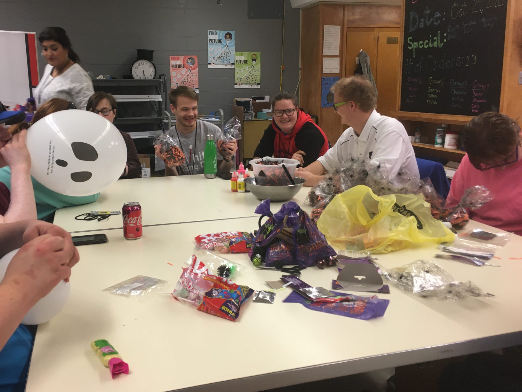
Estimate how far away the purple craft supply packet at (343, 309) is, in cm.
104.2
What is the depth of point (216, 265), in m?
1.298
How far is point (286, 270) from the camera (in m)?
1.280
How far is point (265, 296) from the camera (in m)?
1.105
